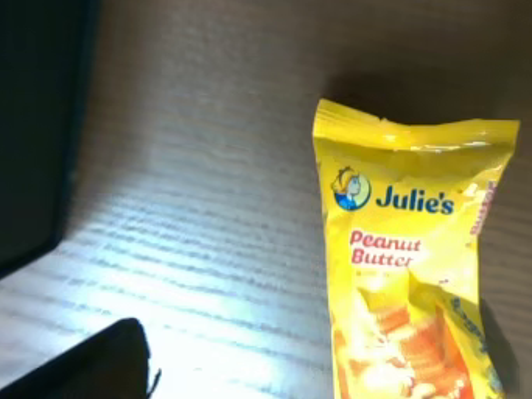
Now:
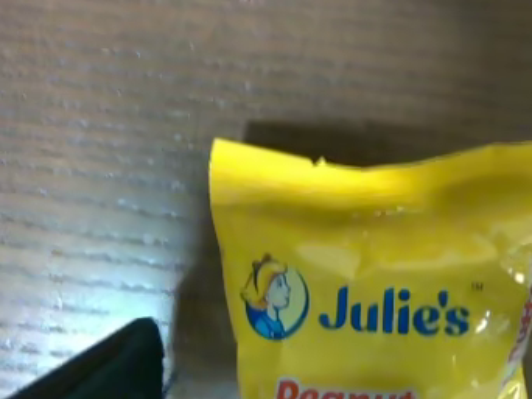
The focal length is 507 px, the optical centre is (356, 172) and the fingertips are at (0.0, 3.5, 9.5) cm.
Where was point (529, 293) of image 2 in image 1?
[485, 197]
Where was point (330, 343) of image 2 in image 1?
[381, 213]
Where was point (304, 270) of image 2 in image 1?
[368, 175]
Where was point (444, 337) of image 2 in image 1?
[440, 214]
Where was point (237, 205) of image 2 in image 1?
[331, 138]
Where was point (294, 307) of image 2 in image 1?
[362, 194]
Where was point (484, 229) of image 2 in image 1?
[466, 163]
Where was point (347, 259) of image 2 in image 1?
[393, 172]
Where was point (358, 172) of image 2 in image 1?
[402, 127]
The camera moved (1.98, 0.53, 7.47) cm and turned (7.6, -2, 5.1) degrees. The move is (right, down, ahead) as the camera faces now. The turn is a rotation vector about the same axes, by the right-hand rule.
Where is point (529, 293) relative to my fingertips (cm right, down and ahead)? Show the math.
Same point in image 1: (485, 197)
Lens distortion: small
With the camera's turn undone = (485, 197) rotated by (-7.6, 2, -5.1) degrees = (511, 253)
Shift in y = 253 - 293 = -40 px
Pixels from centre = 253 - 172 = 81 px
Depth = (focal length * move down - pixels from centre * move ahead) / shift = (507 * 0.53 - 81 * 7.47) / (-40) = (268.71 - 605.07) / (-40) = -336.36 / (-40) = 8.4 cm
Right of the camera = (x - centre x) * depth / focal length = (529 - 356) * 8.4 / 507 = 2.9 cm
Down from the camera = (y - centre y) * depth / focal length = (293 - 172) * 8.4 / 507 = 2.0 cm
From the fingertips = (right, down, depth) - fingertips = (2.9, 2.0, 8.4) - (0.0, 3.5, 9.5) = (2.9, -1.5, -1.1) cm
If I closed now, would that point be between the fingertips? maybe
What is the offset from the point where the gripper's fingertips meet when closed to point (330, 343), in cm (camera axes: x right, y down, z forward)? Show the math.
Same point in image 1: (381, 213)
Lens distortion: small
With the camera's turn undone = (381, 213) rotated by (-7.6, 2, -5.1) degrees = (406, 279)
Shift in x = 406 - 330 = 76 px
Pixels from centre = 406 - 356 = 50 px
Depth = (focal length * move right - pixels from centre * move ahead) / shift = (507 * 1.98 - 50 * 7.47) / 76 = (1003.86 - 373.5) / 76 = 630.36 / 76 = 8.3 cm
Right of the camera = (x - centre x) * depth / focal length = (330 - 356) * 8.3 / 507 = -0.4 cm
Down from the camera = (y - centre y) * depth / focal length = (343 - 172) * 8.3 / 507 = 2.8 cm
From the fingertips = (right, down, depth) - fingertips = (-0.4, 2.8, 8.3) - (0.0, 3.5, 9.5) = (-0.4, -0.7, -1.2) cm
If I closed now, would that point be between the fingertips? maybe
